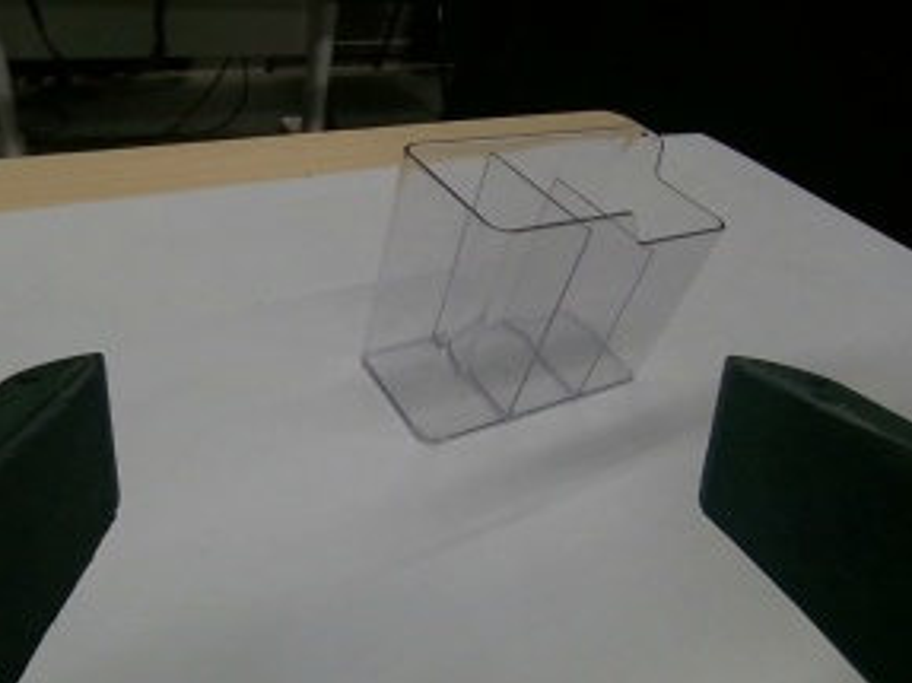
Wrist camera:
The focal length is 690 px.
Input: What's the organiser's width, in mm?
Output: 136 mm.
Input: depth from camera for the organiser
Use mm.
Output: 228 mm.
